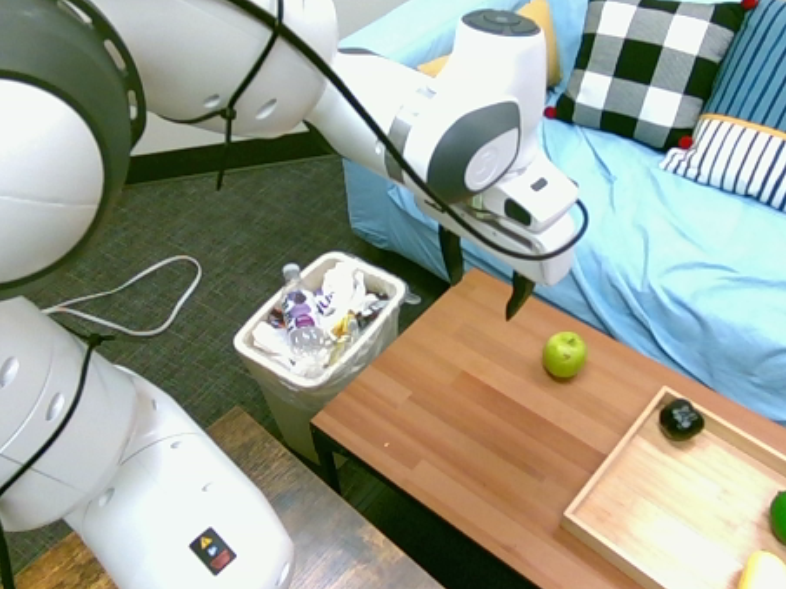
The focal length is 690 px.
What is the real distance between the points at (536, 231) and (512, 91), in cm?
14.7
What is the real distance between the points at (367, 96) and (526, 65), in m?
0.139
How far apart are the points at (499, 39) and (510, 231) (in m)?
0.210
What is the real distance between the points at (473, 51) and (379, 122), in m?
0.099
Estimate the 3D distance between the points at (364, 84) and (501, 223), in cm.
21.7
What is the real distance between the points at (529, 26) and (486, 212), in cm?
20.7
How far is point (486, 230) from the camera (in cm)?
75.1
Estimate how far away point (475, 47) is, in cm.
57.9
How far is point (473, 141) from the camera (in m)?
0.561
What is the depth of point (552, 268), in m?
0.706
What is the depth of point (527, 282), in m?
0.783
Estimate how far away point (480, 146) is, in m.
0.564
